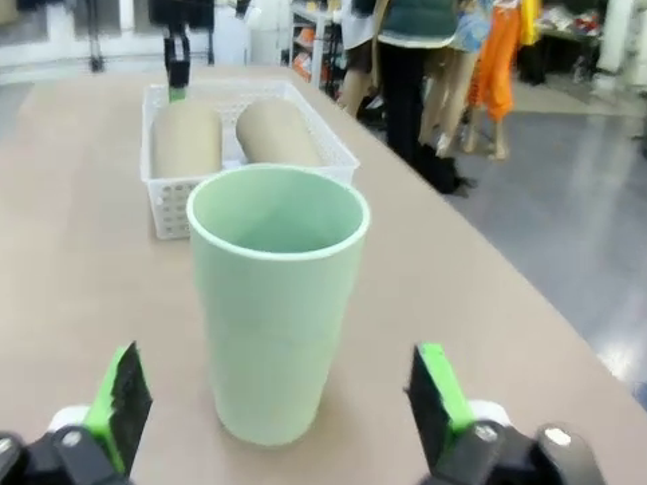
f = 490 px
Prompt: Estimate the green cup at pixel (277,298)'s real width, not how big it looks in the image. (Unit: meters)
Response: Approximately 0.072 m.

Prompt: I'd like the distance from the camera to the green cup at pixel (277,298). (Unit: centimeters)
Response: Approximately 20.8 cm.

